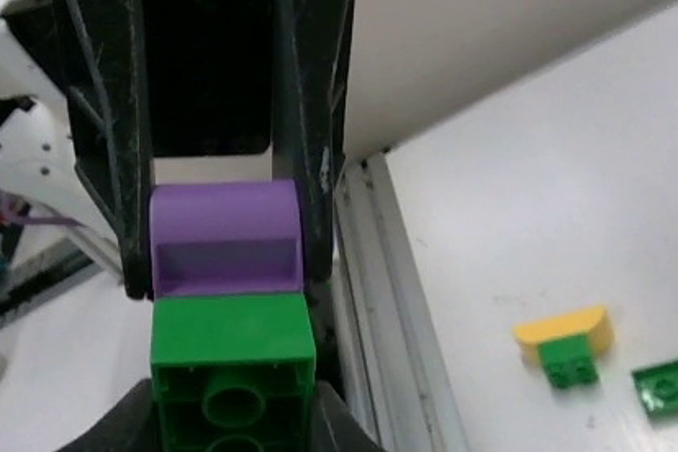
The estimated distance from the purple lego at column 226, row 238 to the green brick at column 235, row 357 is 27 mm.
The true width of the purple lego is 31 mm.
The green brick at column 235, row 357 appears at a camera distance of 122 mm.
